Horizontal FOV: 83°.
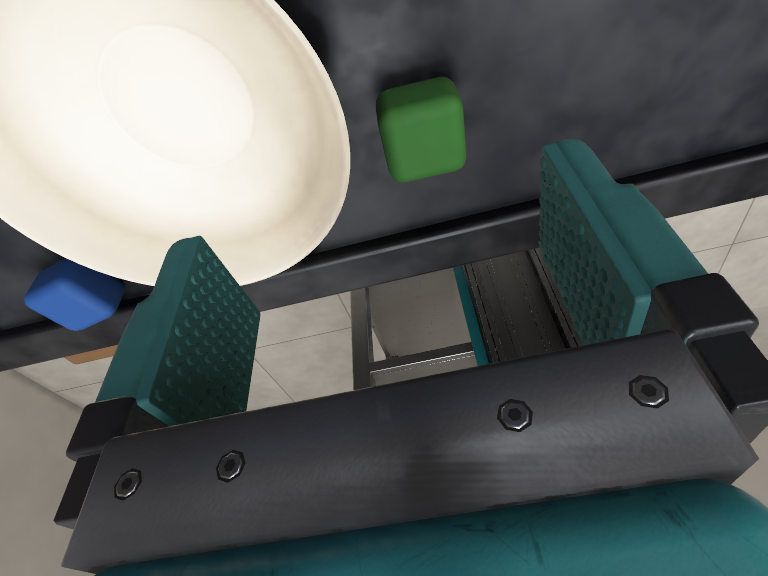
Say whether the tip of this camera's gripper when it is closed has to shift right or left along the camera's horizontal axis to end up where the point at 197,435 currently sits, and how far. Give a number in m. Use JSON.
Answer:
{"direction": "left", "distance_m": 0.029}

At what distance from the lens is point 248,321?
0.14 m

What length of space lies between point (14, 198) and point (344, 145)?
0.556 ft

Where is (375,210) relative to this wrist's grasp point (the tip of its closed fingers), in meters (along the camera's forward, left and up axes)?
(0.174, 0.005, 0.040)

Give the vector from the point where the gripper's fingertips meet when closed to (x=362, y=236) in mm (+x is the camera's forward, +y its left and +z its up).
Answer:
(191, 15, 24)

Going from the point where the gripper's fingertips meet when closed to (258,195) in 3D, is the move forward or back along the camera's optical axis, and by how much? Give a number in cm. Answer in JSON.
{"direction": "forward", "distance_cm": 13.7}

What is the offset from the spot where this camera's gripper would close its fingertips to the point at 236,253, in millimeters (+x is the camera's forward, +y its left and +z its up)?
(139, 90, 7)

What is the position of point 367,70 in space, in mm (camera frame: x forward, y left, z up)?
(234, 9, 117)

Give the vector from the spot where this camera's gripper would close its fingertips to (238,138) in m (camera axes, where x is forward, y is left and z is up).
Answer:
(0.120, 0.082, 0.072)

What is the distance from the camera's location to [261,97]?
23.1 cm

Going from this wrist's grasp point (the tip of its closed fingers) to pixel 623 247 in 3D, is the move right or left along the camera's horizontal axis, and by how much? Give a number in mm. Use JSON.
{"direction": "right", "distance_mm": 47}

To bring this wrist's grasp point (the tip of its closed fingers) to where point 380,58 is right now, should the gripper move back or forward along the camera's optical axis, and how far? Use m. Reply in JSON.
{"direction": "forward", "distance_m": 0.100}

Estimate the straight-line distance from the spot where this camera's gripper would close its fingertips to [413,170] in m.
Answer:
0.12

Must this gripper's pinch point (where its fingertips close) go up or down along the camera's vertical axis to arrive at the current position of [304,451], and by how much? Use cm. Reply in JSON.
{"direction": "down", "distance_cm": 3.8}

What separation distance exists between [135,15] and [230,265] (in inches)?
5.17

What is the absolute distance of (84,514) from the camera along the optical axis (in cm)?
6.8

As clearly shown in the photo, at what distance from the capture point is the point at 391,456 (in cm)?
6.1

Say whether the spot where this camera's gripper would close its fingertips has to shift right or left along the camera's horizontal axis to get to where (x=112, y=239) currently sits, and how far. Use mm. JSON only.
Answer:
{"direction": "left", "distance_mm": 157}

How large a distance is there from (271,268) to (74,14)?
0.479 ft

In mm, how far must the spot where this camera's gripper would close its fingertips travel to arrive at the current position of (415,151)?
120
